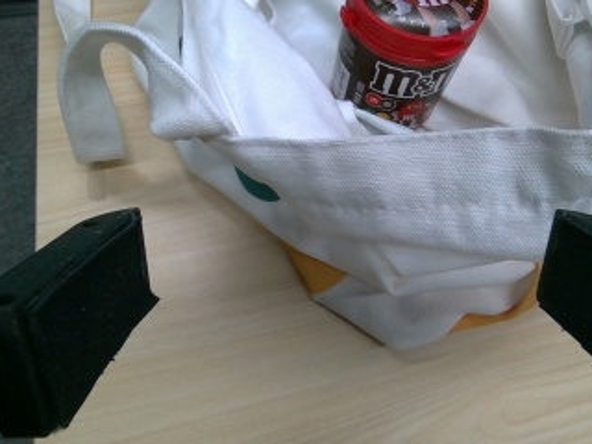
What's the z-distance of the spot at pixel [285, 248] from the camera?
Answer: Approximately 20.6 cm.
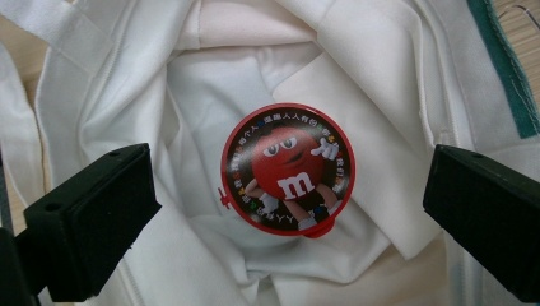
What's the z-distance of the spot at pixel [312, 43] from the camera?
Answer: Approximately 21.7 cm.
